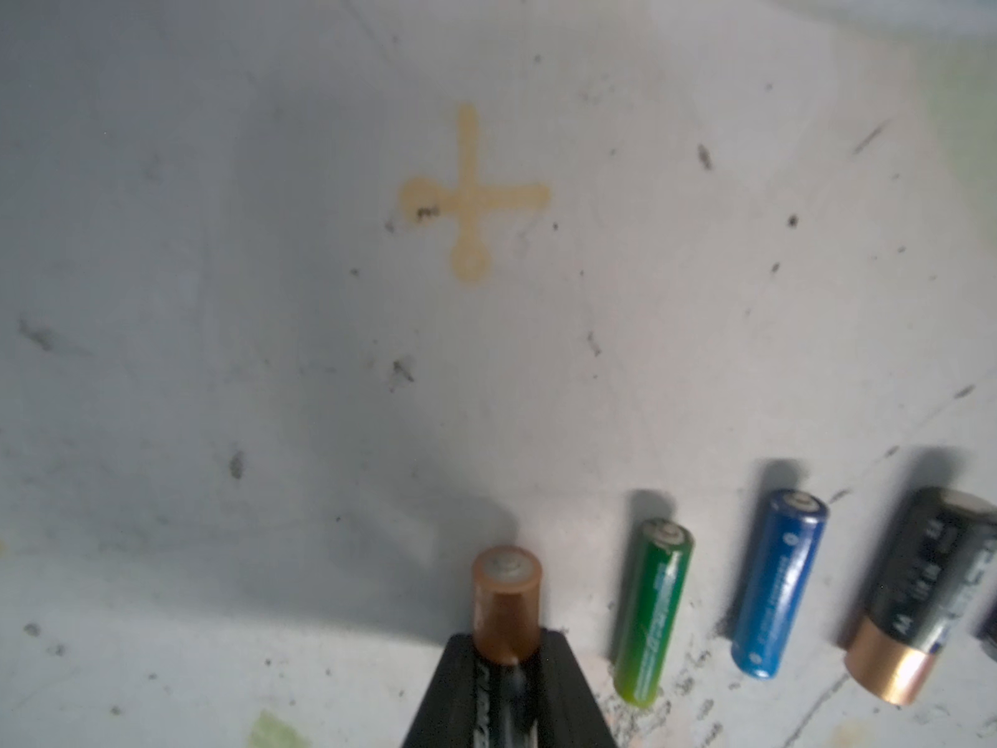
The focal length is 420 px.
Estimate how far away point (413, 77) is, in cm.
6.2
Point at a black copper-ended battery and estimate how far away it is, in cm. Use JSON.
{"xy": [952, 531], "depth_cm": 8.7}
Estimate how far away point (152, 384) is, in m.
0.07
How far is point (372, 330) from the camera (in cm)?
7.4
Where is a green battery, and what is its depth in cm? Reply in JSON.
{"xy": [665, 541], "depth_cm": 8.6}
